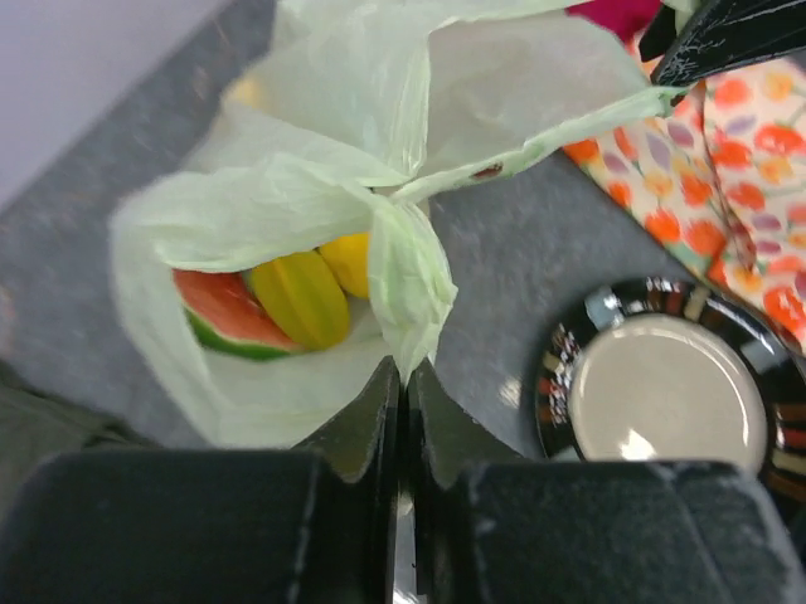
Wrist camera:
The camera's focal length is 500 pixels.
Question: How far apart are the fingertips and the orange-flowered cloth @ (709, 175)? No need to be exact. Tell me briefly.
Answer: Looks like 44 cm.

Question: Measure the gap from the fingertips to the olive-grey cloth @ (43, 427). No need to be exact. Answer in a sentence.
Answer: I'd put it at 36 cm.

Question: my fingertips and the plastic bag @ (501, 82): how far apart? No need to be exact. Tell me briefly.
Answer: About 19 cm straight-line.

